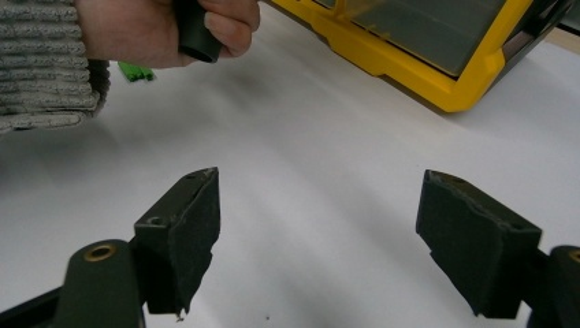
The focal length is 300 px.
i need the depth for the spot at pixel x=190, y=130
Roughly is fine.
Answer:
21cm
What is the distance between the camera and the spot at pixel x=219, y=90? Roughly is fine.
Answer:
23cm
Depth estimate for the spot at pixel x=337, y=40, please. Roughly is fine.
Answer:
26cm
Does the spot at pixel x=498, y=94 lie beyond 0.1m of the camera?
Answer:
yes
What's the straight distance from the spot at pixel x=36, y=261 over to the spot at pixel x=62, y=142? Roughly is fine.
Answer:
8cm
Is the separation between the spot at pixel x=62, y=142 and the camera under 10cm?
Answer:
no
